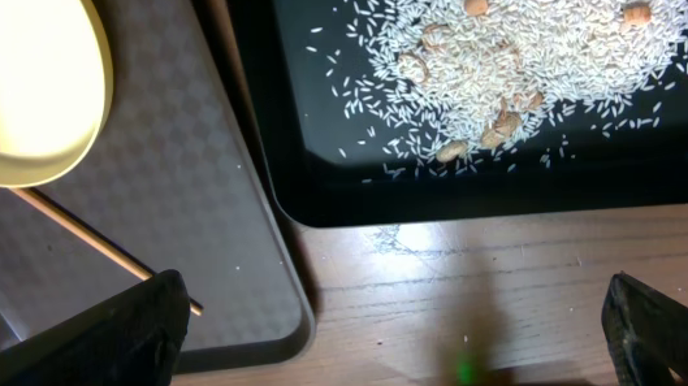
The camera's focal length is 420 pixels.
approach-axis distance from fingertips to the yellow plate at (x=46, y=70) (centimetres)	20.2
wrist-cam vertical offset from the tool axis to the yellow plate (centimetres)	up 0.7
the yellow plate left/right of gripper	left
